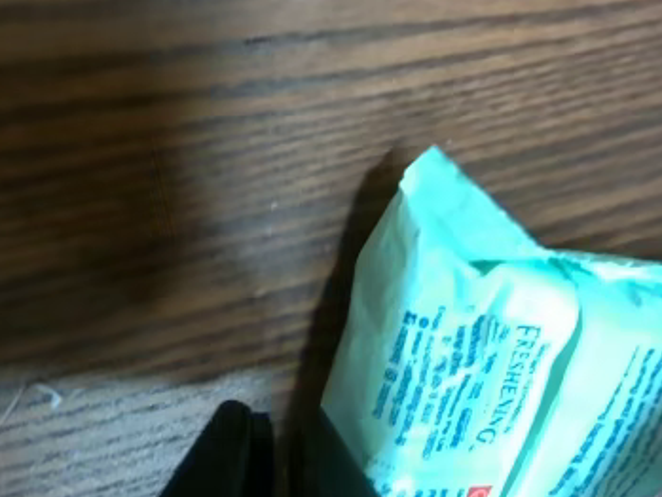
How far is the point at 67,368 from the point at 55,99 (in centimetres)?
4.2

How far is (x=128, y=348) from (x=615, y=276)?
7.8cm

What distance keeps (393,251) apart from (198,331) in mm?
35

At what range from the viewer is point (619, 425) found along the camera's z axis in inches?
4.09

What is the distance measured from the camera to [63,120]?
8.2 centimetres

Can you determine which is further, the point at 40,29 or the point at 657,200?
the point at 657,200

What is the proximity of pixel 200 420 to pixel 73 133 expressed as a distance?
5.4 centimetres

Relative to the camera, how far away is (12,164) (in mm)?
82

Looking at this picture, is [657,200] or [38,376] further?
[657,200]

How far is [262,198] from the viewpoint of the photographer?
9.7 centimetres

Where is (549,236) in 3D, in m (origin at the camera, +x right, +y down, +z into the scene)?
(0.040, -0.002, 0.119)

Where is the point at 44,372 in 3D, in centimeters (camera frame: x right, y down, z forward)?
(-4.5, 2.0, 9.4)

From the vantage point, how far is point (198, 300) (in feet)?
0.325

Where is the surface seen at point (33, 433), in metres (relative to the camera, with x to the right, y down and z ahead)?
(-0.048, 0.030, 0.097)

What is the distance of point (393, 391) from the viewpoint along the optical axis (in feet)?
0.299

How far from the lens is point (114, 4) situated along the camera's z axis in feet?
0.260

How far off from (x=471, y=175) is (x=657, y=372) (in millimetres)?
42

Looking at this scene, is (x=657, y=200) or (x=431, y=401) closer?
(x=431, y=401)

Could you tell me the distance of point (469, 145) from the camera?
0.348ft

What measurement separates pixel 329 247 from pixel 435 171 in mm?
21

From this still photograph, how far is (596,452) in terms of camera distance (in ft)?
0.344
